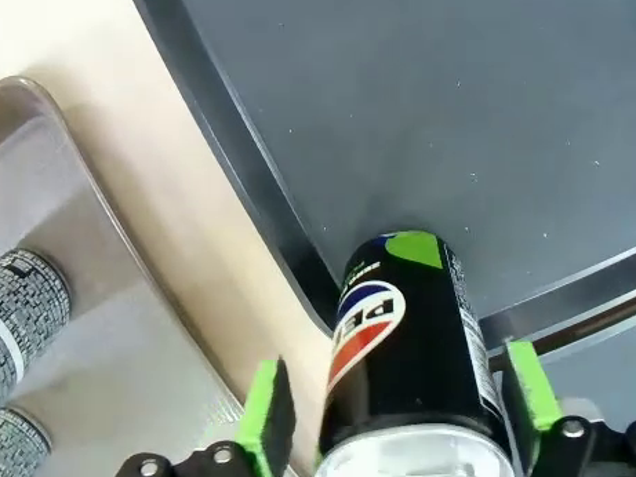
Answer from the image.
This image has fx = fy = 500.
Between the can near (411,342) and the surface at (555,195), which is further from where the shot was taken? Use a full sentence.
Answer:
Comparing the can near (411,342) and the surface at (555,195), the more distant object is the surface at (555,195).
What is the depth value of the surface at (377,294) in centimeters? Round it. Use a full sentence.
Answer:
The distance from the camera to the surface at (377,294) is 16 cm.
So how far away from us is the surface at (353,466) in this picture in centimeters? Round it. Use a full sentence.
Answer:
The z-distance from the camera to the surface at (353,466) is 11 cm.
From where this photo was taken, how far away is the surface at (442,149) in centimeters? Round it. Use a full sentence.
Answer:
The range from the camera to the surface at (442,149) is 19 cm.
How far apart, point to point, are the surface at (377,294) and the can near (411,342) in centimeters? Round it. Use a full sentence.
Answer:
The actual distance between the surface at (377,294) and the can near (411,342) is close to 3 cm.
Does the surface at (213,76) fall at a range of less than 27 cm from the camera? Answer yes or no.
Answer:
Yes.
